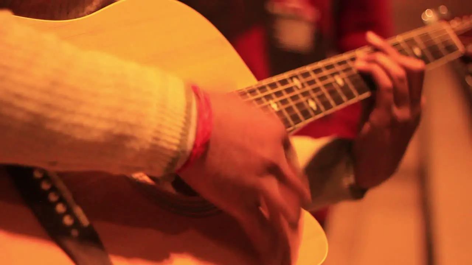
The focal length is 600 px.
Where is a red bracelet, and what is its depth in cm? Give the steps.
Position in the image: (200, 127)
Edge pixels: (186, 167), (205, 93)
Span in the image = √((205 − 186)² + (167 − 93)²) = 76 px
Actual span ≈ 7.2 cm
Depth = focal length × actual span / span in the image = 600 × 7.2 / 76 = 56.8 cm
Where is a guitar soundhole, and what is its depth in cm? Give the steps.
Position in the image: (174, 195)
Edge pixels: (131, 176), (219, 212)
Span in the image = √((219 − 131)² + (212 − 176)²) = 95 px
Actual span ≈ 10.0 cm
Depth = focal length × actual span / span in the image = 600 × 10.0 / 95 = 63.2 cm
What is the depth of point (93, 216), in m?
0.587
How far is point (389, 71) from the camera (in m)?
0.787
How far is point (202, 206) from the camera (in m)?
0.640
